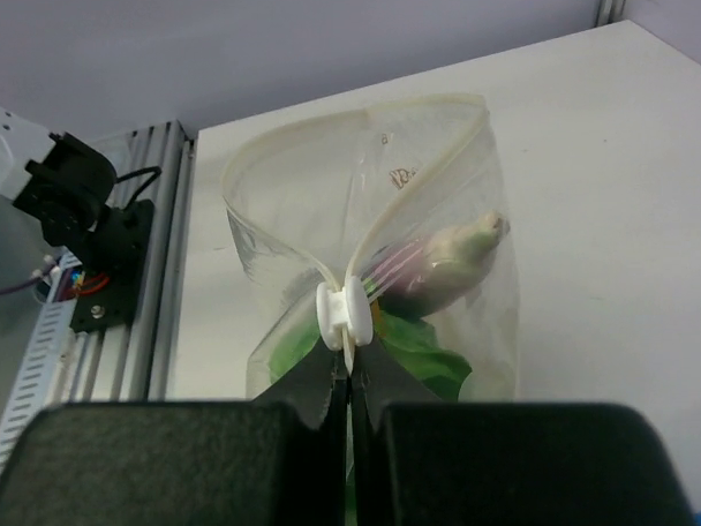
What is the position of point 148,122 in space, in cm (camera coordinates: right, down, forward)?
(-33.8, -23.4, 75.3)

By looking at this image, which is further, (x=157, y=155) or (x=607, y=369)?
(x=157, y=155)

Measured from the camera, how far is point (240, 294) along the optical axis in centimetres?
47.8

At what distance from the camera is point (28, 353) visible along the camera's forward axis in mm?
478

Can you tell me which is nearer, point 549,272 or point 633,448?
point 633,448

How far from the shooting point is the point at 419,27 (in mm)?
704

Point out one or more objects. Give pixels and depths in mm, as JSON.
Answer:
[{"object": "small white slider", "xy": [346, 313], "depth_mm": 122}]

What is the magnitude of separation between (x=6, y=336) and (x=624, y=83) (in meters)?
0.824

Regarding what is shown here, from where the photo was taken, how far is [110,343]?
1.531 ft

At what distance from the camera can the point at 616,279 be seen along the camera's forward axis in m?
0.405

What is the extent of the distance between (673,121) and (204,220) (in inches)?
22.90

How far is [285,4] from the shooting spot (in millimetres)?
652

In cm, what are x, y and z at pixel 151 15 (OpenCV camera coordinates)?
(-28.2, -35.1, 63.7)

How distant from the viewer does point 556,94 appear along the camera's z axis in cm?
60.7

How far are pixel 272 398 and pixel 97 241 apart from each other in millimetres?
486

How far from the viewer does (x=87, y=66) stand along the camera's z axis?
67.3 cm

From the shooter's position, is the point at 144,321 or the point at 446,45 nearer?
the point at 144,321

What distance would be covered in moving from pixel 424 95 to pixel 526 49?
0.628 ft
